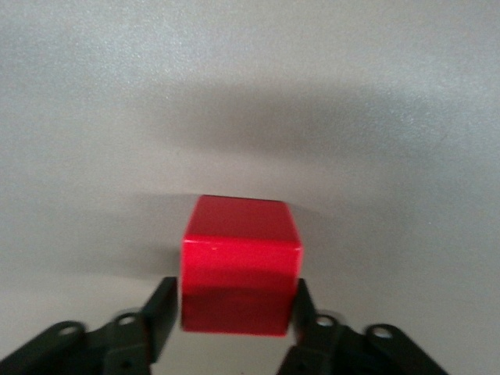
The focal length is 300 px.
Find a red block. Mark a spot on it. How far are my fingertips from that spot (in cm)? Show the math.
Where the fingertips would meet: pixel (233, 305), depth ≈ 16.4 cm
Red block: pixel (241, 266), depth ≈ 12.5 cm
Forward = object depth − fingertip depth = 12.5 − 16.4 = -3.9 cm
Right of the fingertips ≈ 0.6 cm
Down from the fingertips ≈ -3.1 cm
Total distance = √(forward² + right² + down²) = √((-3.9)² + 0.6² + (-3.1)²) = 5.0 cm
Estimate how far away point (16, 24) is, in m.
0.138
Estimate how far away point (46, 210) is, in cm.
16.8
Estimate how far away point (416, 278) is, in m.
0.187
